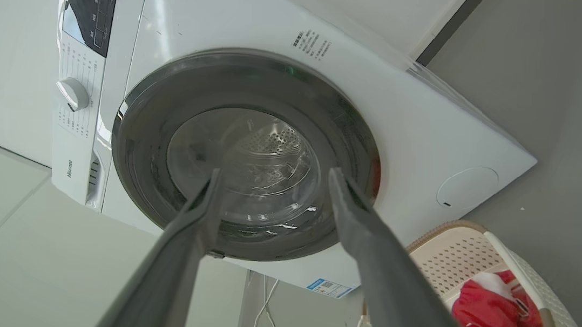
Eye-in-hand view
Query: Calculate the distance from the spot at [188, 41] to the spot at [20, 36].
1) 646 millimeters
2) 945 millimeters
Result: 2)
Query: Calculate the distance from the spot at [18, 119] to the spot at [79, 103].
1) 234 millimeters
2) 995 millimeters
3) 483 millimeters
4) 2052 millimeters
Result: 2)
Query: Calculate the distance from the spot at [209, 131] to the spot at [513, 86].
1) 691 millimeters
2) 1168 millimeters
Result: 1)
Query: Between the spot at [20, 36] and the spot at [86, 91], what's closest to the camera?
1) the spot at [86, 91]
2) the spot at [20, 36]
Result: 1)
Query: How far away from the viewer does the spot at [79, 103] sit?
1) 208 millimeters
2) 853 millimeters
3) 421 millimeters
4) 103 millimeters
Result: 3)
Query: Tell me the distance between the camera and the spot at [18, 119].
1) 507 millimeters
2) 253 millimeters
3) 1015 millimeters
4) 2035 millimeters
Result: 3)
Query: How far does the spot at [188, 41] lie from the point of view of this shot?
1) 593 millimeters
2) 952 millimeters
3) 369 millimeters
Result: 3)
